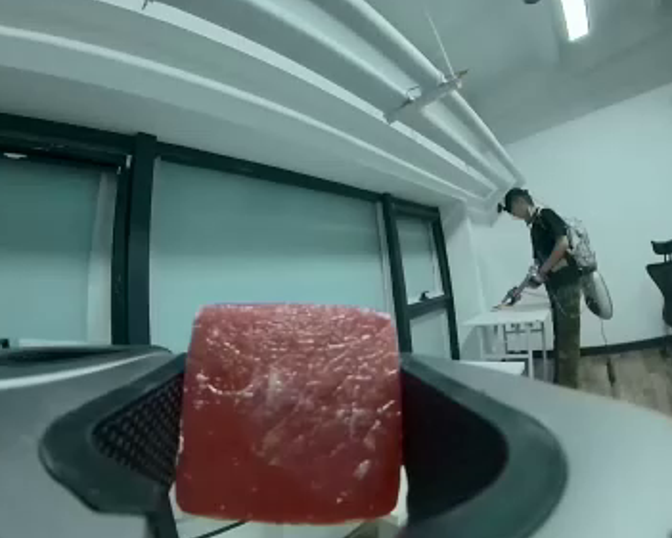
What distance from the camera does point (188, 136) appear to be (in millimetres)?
981

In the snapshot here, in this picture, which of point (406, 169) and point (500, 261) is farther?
point (500, 261)

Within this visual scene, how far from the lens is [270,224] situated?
144.8 centimetres

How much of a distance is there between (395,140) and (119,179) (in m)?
1.591

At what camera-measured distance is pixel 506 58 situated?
2.666 m

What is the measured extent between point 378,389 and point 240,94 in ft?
3.996

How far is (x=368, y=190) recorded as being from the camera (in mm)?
2050

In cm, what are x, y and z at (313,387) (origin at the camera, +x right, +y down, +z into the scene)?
(-0.5, 3.2, 7.6)

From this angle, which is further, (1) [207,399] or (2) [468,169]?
(2) [468,169]

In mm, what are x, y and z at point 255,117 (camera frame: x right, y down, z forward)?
(-313, -604, 1024)

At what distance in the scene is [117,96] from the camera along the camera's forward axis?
0.659 meters

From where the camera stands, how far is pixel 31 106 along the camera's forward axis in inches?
21.39

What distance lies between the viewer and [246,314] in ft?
0.266

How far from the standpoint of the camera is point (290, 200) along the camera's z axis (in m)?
1.563

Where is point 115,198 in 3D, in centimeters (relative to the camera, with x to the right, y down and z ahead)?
(-84.3, -25.0, 89.4)

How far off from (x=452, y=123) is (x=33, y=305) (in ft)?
9.624

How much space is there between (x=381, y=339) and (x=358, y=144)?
5.376 feet

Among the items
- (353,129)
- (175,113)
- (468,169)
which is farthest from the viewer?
(468,169)

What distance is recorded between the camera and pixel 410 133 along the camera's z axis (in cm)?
179.6

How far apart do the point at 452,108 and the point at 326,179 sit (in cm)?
84.8

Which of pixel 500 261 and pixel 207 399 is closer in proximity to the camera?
pixel 207 399

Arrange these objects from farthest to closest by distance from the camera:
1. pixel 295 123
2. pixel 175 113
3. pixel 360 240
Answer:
pixel 360 240, pixel 295 123, pixel 175 113

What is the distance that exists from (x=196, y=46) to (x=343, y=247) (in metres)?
1.385
